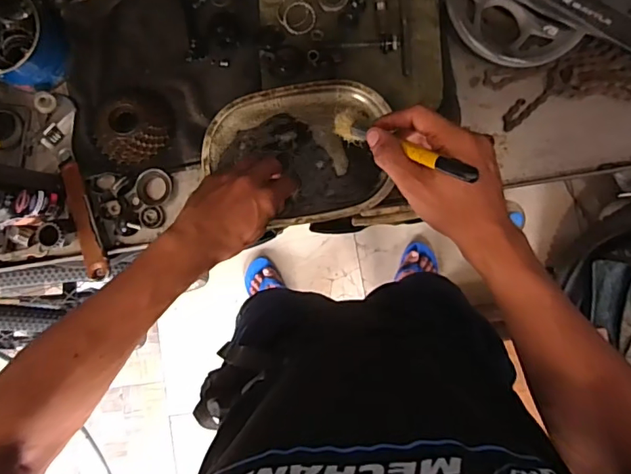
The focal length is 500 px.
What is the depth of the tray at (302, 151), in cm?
57.0
